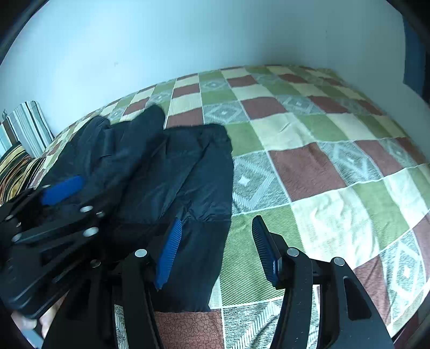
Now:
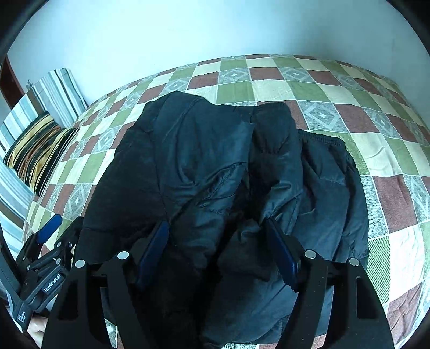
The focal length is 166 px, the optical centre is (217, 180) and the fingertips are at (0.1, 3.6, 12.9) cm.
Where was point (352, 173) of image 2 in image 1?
[211, 146]
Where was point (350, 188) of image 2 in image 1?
[201, 157]
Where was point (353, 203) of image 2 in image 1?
[195, 167]
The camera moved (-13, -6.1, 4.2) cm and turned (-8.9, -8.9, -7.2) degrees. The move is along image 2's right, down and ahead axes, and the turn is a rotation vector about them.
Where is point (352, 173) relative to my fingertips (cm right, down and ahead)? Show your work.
In image 1: (211, 146)
Lens distortion: too large to triangulate
Depth by eye ≈ 14.1 cm
Right of the camera ≈ 15.2 cm
Down from the camera ≈ -0.8 cm
From the fingertips = (right, down, depth) - fingertips = (15.2, -0.8, 14.1) - (0.1, 3.6, 12.9) = (15.1, -4.4, 1.2) cm
Between the fingers? no
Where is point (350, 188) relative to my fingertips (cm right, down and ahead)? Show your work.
In image 1: (201, 157)
Lens distortion: too large to triangulate
Depth by eye ≈ 13.4 cm
Right of the camera ≈ 14.1 cm
Down from the camera ≈ 0.8 cm
From the fingertips = (right, down, depth) - fingertips = (14.1, 0.8, 13.4) - (0.1, 3.6, 12.9) = (14.0, -2.8, 0.5) cm
Between the fingers? no
